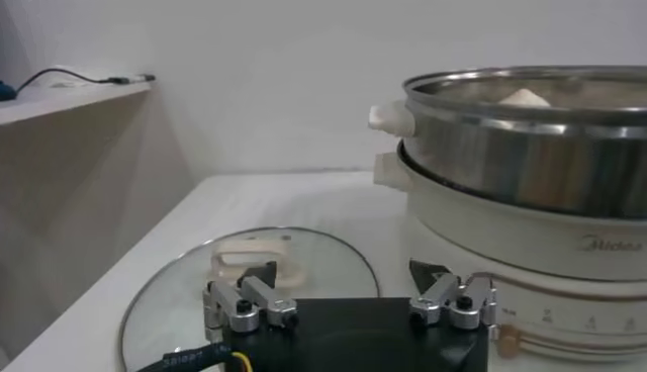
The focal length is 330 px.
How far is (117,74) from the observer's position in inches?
26.59

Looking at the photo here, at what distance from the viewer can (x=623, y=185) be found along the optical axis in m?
0.21

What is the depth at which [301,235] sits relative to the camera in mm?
491

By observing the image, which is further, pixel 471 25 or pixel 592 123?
pixel 471 25

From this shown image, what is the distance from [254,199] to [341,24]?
36.3cm

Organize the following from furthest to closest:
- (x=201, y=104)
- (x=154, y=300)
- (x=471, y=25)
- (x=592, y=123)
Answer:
(x=201, y=104) → (x=471, y=25) → (x=154, y=300) → (x=592, y=123)

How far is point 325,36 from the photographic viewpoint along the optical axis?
0.63 m

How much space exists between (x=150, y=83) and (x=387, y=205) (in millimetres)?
537

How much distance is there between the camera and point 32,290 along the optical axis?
2.981 ft

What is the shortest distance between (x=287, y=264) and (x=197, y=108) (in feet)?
1.56

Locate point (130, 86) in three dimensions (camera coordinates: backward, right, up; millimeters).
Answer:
(-617, -367, 192)

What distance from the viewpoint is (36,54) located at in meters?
0.67

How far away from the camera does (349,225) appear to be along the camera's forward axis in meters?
0.52

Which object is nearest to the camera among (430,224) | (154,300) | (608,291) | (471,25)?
(608,291)

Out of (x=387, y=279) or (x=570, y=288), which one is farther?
(x=387, y=279)

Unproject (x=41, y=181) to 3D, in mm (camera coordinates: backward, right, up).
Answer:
(-773, -670, 18)

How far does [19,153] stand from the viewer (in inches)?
29.48

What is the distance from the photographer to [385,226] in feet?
1.66

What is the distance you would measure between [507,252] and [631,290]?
85 mm

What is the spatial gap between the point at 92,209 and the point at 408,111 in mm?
811

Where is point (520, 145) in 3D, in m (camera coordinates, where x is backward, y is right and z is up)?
(-0.227, 0.133, 0.030)

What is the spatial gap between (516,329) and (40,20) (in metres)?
0.92

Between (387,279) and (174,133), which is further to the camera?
(174,133)
